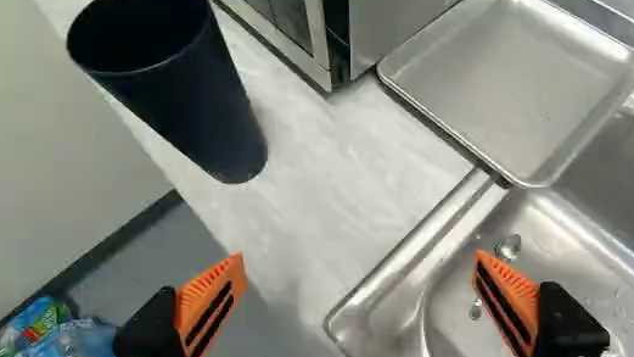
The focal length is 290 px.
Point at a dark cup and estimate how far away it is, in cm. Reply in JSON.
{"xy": [146, 39], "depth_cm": 21.8}
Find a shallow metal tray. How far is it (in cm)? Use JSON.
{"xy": [528, 65], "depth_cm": 37.0}
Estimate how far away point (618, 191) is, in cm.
42.2
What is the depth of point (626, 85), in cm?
34.9
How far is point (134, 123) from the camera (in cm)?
34.3
